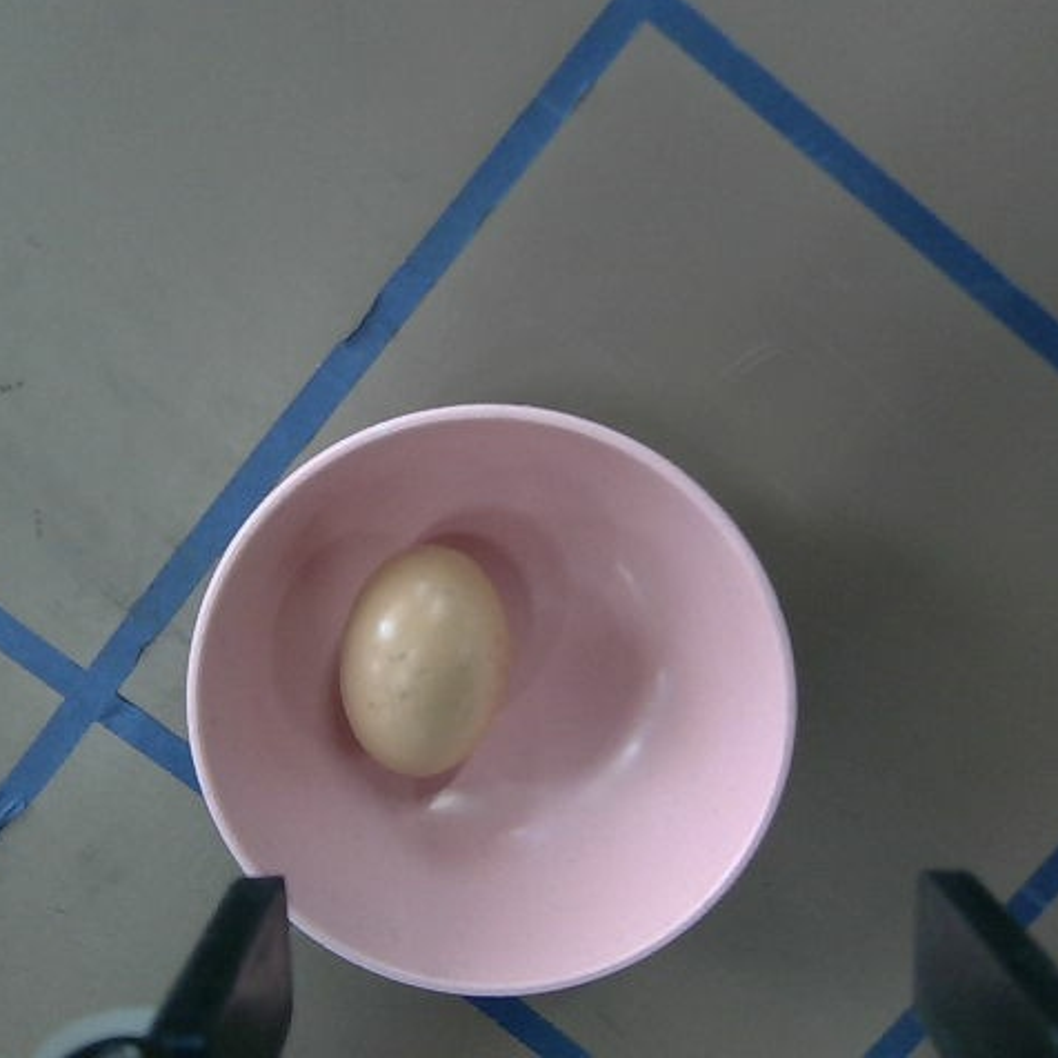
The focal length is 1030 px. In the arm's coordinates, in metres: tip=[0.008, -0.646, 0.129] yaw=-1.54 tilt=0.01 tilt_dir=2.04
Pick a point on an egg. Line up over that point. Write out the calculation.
Egg: at (427, 625)
Spot straight below the gripper: (565, 694)
Gap right in the picture ≈ -0.034 m
Gap up in the picture ≈ 0.023 m
Picture right, in the arm's axes = (cos(yaw), sin(yaw)) = (cos(-1.54), sin(-1.54)) = (0.031, -1.000)
Picture up, in the arm's axes = (-sin(yaw), cos(yaw)) = (1.000, 0.031)
Move = gap right · picture right + gap up · picture up = -0.034 · (0.031, -1.000) + 0.023 · (1.000, 0.031) = (0.022, 0.035) m
Goal = tip + move = (0.008, -0.646) + (0.022, 0.035) = (0.030, -0.611) m
Distance to move = √(0.022² + 0.035²) = 0.041 m
Lined up already (within 0.02 m)? 0.041 ≥ 0.02, so no
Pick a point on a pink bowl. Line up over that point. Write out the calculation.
Pink bowl: at (614, 796)
Spot straight below the gripper: (565, 694)
Gap right in the picture ≈ 0.012 m
Gap up in the picture ≈ -0.024 m
Picture right, in the arm's axes = (cos(yaw), sin(yaw)) = (cos(-1.54), sin(-1.54)) = (0.031, -1.000)
Picture up, in the arm's axes = (-sin(yaw), cos(yaw)) = (1.000, 0.031)
Move = gap right · picture right + gap up · picture up = 0.012 · (0.031, -1.000) + (-0.024) · (1.000, 0.031) = (-0.024, -0.013) m
Goal = tip + move = (0.008, -0.646) + (-0.024, -0.013) = (-0.016, -0.659) m
Distance to move = √((-0.024)² + (-0.013)²) = 0.027 m
Lined up already (within 0.02 m)? 0.027 ≥ 0.02, so no
